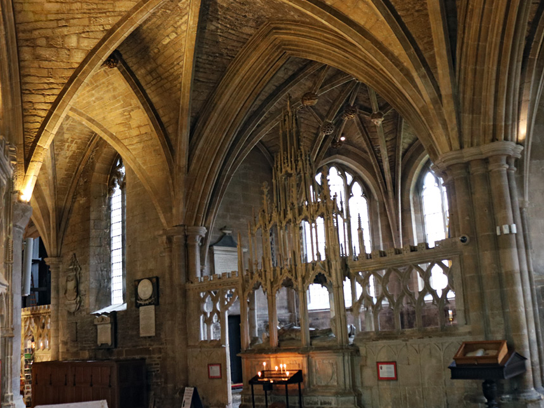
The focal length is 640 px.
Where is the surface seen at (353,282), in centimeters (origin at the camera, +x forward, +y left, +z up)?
(1098, -138, -134)

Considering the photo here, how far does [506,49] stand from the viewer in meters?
9.66

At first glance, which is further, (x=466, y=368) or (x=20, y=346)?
(x=20, y=346)

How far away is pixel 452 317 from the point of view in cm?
1322

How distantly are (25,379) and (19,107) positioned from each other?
10.1m

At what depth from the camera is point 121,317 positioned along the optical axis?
52.0 ft

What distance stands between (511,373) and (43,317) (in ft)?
46.0

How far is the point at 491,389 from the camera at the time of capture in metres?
8.19

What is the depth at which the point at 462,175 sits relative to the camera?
985cm

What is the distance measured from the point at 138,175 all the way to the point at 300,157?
449 cm

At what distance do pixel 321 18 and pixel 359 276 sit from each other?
4437 millimetres

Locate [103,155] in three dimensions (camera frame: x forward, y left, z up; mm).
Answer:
(17692, 4659, 1343)

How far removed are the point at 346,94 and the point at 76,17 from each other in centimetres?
688

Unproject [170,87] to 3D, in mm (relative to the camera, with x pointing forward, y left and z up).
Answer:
(13565, 2161, 2471)

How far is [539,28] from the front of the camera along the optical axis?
10.0m

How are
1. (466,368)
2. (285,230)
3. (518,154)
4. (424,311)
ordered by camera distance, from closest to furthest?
(466,368)
(518,154)
(285,230)
(424,311)

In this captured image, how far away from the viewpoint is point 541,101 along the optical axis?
1110 cm

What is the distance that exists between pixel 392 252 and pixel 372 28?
370cm

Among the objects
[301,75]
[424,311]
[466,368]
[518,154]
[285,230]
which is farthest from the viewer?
[424,311]

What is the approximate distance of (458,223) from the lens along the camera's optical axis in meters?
9.88

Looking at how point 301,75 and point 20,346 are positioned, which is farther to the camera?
point 301,75

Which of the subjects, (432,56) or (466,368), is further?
(432,56)

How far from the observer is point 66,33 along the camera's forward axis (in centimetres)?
1126
